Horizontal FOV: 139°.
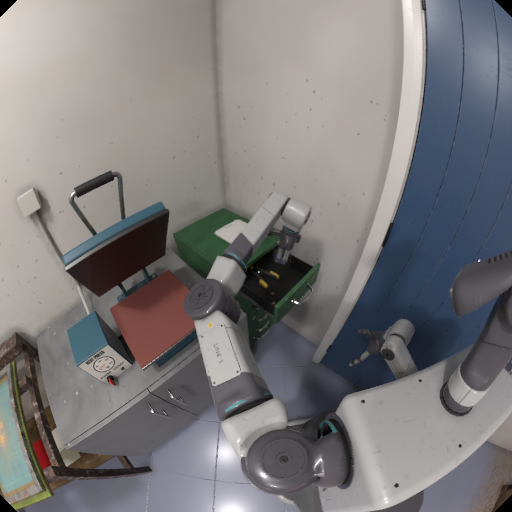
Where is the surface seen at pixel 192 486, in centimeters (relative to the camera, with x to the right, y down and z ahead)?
(-35.6, 129.3, 62.6)

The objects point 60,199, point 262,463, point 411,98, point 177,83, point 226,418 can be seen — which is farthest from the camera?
point 177,83

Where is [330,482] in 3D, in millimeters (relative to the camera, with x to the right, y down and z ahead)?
(92, 281, 139)

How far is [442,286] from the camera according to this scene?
48.8 centimetres

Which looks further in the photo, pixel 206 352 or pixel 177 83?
pixel 177 83

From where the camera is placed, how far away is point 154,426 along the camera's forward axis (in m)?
0.63

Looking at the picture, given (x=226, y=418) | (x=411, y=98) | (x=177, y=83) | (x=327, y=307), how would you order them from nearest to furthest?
(x=226, y=418) < (x=411, y=98) < (x=177, y=83) < (x=327, y=307)

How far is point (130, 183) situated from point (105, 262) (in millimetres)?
479

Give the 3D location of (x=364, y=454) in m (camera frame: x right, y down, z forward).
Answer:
(0.121, 0.222, 0.137)

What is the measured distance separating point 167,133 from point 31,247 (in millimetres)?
766

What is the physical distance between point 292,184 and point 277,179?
0.08 metres

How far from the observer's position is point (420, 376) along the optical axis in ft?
0.70

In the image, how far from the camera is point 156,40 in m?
0.46

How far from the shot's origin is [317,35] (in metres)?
0.41

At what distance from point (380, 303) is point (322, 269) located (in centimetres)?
34.6

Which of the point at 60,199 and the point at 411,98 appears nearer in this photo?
the point at 411,98

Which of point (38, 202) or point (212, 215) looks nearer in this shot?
point (38, 202)

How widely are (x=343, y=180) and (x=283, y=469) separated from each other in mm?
804

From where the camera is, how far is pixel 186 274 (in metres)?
0.92

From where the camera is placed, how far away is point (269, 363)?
1.28 metres

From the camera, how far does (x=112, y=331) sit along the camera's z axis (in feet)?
2.02

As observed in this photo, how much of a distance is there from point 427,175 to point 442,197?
0.238 feet

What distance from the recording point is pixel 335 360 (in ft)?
3.65
